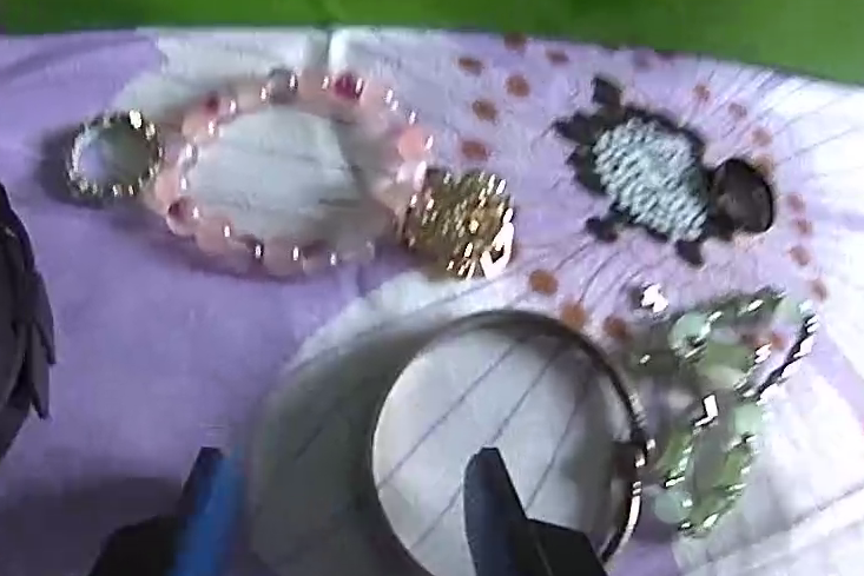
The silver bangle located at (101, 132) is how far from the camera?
15.3 centimetres
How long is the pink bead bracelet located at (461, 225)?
7.1 centimetres
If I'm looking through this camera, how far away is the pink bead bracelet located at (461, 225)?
14.4 centimetres
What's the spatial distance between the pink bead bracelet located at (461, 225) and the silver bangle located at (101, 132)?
8.1 centimetres
